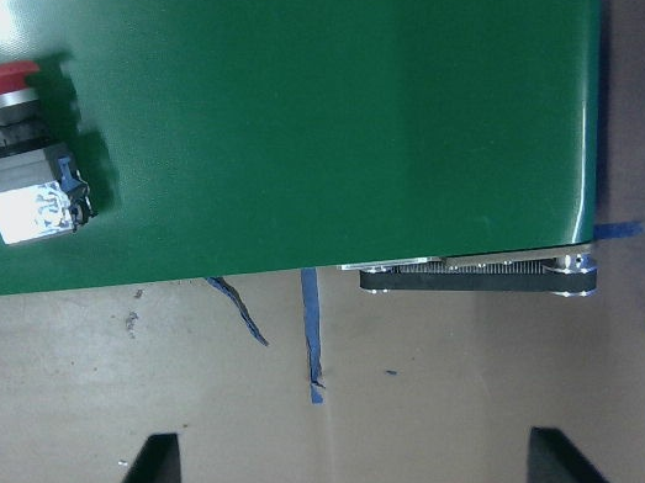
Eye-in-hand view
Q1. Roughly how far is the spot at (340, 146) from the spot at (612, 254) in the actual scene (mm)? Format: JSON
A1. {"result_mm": 208}

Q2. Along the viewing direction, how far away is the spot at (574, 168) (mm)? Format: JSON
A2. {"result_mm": 287}

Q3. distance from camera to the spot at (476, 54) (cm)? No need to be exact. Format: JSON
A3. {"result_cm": 27}

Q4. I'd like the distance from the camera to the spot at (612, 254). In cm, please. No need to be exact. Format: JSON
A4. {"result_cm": 37}

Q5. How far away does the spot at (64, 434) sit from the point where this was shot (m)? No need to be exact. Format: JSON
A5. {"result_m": 0.39}

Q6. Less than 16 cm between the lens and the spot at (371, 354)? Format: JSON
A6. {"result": false}

